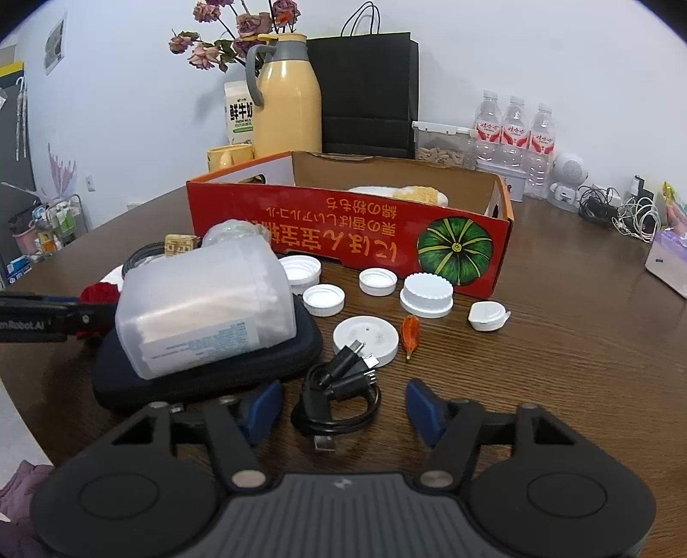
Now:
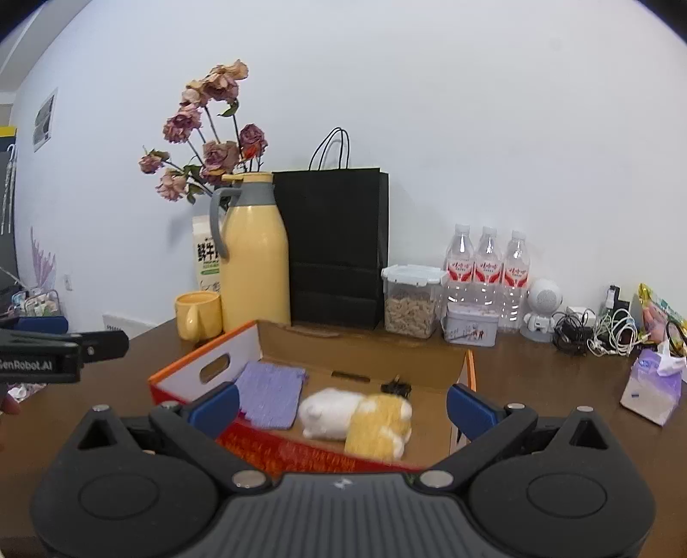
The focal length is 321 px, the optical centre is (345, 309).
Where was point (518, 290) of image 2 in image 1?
[545, 157]
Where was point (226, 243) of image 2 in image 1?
[262, 92]
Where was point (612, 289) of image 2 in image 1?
[637, 178]
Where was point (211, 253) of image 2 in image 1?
[244, 113]
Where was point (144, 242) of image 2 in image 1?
[171, 124]
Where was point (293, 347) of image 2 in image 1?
[327, 173]
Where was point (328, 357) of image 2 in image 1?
[361, 181]
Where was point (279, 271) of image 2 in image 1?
[312, 117]
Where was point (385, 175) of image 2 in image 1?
[415, 43]
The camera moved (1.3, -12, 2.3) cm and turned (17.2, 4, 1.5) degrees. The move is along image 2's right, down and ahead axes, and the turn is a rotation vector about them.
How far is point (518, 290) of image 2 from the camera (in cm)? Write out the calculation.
In image 1: (545, 157)
Lens distortion: too large to triangulate
Depth by eye ≈ 60.1 cm
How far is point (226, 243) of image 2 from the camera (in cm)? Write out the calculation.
In image 1: (262, 92)
Lens distortion: too large to triangulate
Depth by eye ≈ 53.6 cm
